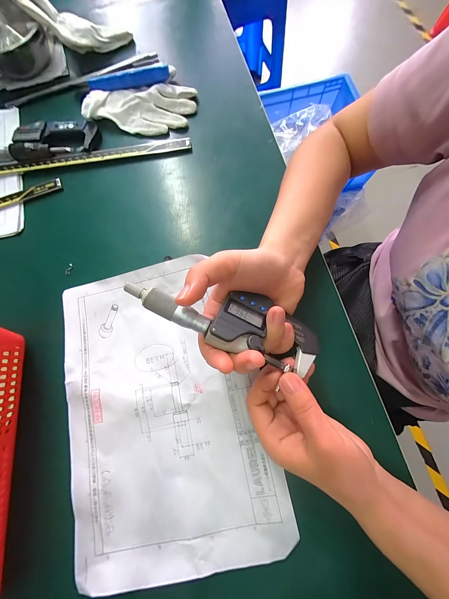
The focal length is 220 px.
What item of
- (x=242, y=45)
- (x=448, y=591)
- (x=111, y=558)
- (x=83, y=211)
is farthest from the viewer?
(x=242, y=45)

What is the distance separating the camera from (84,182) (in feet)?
0.984

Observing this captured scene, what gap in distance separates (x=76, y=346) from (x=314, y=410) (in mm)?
254

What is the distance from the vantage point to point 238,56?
336 mm

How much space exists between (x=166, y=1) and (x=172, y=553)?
0.752 metres

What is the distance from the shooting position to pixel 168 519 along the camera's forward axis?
215mm

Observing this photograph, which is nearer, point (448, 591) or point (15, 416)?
point (448, 591)

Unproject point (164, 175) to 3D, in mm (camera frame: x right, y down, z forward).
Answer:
(-82, -169, 302)

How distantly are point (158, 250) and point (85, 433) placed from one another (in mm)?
218

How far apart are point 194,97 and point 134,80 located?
86 mm

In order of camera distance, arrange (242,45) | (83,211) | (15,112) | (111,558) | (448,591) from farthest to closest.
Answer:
(242,45), (15,112), (83,211), (111,558), (448,591)

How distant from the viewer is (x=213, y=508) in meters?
0.213

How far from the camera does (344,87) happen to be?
0.616 meters

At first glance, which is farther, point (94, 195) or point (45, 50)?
point (45, 50)

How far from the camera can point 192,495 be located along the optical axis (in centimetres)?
21.7

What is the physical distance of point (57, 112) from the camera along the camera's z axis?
33.7 centimetres

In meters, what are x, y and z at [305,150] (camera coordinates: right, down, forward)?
(0.091, -0.168, 0.249)

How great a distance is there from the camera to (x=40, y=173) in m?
0.301

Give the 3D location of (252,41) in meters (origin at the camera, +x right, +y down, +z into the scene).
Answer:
(0.131, -1.195, 1.029)

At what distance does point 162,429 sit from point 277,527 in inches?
5.42

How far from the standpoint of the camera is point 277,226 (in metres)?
0.210

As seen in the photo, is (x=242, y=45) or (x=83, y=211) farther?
(x=242, y=45)

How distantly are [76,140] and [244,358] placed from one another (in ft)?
1.217
